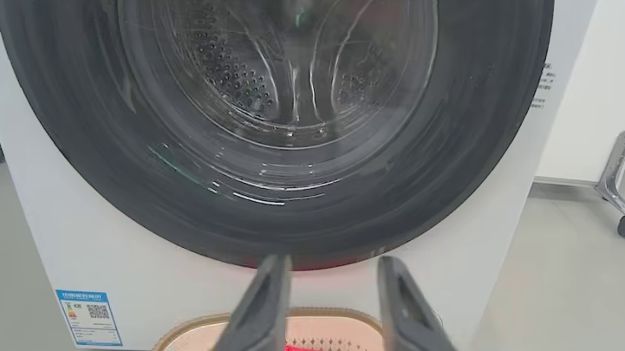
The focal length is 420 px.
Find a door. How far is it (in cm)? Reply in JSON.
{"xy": [478, 67], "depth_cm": 38.0}
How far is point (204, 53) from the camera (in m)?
0.424
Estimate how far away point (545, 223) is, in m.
0.879
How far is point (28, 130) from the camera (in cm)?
39.3
